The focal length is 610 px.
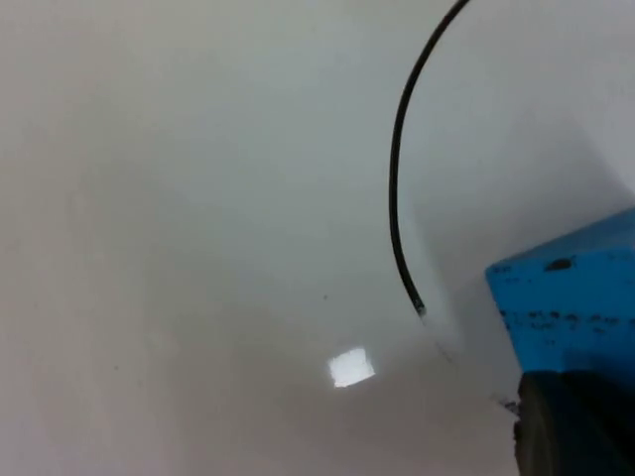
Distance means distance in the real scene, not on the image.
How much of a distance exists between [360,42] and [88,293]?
8.8cm

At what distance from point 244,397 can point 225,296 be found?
0.074 ft

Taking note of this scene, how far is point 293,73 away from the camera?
5.82 inches

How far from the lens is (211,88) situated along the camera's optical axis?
143 mm

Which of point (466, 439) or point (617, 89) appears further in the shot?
point (617, 89)

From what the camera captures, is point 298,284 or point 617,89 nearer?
point 298,284

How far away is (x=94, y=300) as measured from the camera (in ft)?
0.430

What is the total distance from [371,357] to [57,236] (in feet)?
0.244

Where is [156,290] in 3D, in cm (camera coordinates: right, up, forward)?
(-3.6, -0.9, 13.4)

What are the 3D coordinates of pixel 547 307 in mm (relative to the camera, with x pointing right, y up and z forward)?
(46, -12, 126)

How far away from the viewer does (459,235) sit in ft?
0.493

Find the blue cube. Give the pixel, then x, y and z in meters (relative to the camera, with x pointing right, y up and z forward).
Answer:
(580,312), at (0.048, -0.012, 0.115)

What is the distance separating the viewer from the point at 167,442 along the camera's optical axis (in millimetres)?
130

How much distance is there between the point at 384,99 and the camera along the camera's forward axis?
5.98 inches

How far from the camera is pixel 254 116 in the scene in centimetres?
14.4

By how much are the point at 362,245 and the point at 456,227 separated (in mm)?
25

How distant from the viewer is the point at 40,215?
131 mm
